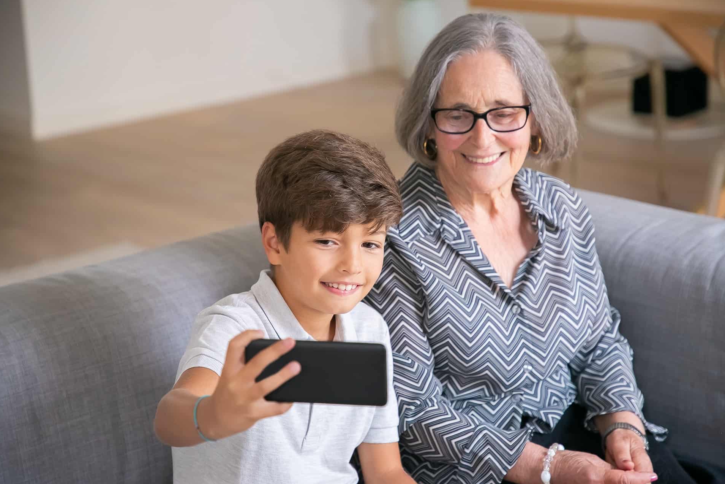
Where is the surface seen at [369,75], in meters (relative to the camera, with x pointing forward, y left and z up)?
(6.21, -0.05, 1.20)

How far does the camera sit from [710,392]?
154 cm

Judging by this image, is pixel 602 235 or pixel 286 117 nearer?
pixel 602 235

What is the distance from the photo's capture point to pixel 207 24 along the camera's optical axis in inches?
217

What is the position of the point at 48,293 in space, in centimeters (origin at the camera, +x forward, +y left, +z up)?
(137, 50, -8)

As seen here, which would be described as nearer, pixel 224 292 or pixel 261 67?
pixel 224 292

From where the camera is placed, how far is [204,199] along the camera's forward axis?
3.97 metres

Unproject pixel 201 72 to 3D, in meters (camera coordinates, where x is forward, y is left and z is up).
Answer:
(5.53, 1.04, 1.10)

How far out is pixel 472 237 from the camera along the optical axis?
1.49 m

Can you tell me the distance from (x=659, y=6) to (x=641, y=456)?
6.19 ft

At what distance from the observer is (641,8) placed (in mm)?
2888

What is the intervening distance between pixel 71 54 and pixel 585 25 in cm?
324

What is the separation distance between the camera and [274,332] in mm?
1202

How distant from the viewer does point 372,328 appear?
4.36 ft

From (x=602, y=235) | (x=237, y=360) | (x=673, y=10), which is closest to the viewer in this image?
(x=237, y=360)

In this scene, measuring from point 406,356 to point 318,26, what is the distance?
4.99 metres

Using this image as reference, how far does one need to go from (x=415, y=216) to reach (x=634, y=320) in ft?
1.63

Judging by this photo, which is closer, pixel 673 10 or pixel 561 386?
pixel 561 386

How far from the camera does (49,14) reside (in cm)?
479

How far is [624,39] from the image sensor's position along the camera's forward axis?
5470 millimetres

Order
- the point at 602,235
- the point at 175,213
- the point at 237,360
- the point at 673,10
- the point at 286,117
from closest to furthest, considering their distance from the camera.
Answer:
1. the point at 237,360
2. the point at 602,235
3. the point at 673,10
4. the point at 175,213
5. the point at 286,117

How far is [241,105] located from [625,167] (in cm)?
254

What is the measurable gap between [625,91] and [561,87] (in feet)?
13.0
